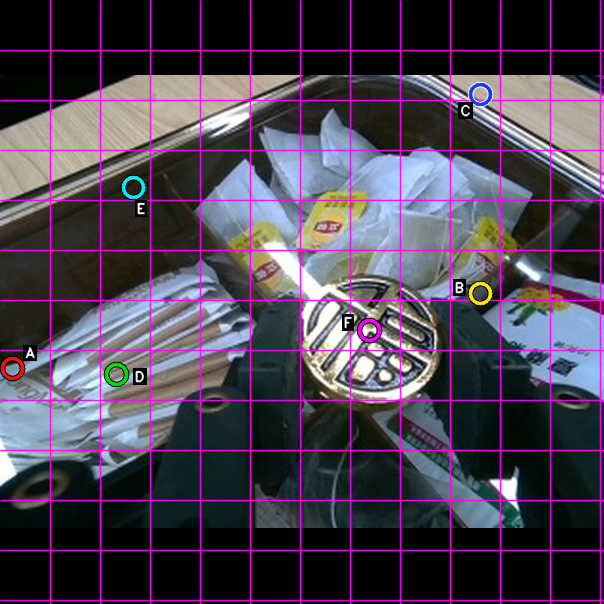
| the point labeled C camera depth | 29.4 cm |
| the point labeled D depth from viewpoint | 15.0 cm |
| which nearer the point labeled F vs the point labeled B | The point labeled F |
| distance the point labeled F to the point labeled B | 8.6 cm |
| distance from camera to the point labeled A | 16.9 cm |
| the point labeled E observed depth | 17.8 cm |
